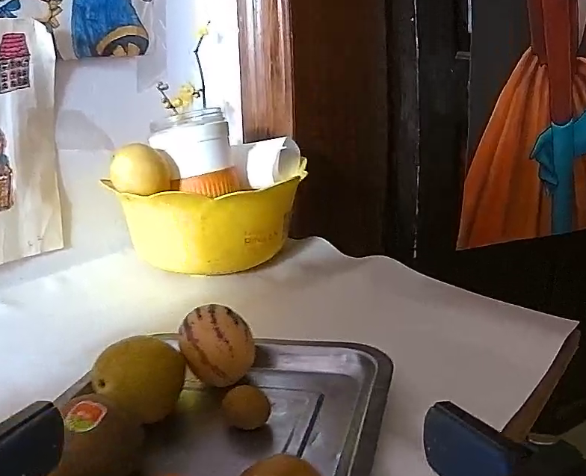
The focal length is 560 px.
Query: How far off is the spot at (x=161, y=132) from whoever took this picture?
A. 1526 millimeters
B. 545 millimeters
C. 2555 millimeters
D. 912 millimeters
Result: B. 545 millimeters
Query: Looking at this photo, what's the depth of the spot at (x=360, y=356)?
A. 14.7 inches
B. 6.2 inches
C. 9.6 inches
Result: A. 14.7 inches
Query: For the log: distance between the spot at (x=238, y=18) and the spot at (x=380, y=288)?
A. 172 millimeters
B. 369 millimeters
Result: B. 369 millimeters
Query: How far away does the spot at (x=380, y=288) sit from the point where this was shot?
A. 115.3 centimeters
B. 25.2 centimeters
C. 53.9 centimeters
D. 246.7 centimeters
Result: C. 53.9 centimeters
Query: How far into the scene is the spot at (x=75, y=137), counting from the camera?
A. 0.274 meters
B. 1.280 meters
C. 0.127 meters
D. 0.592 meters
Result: D. 0.592 meters
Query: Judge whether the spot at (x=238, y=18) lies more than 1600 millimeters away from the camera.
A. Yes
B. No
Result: B. No
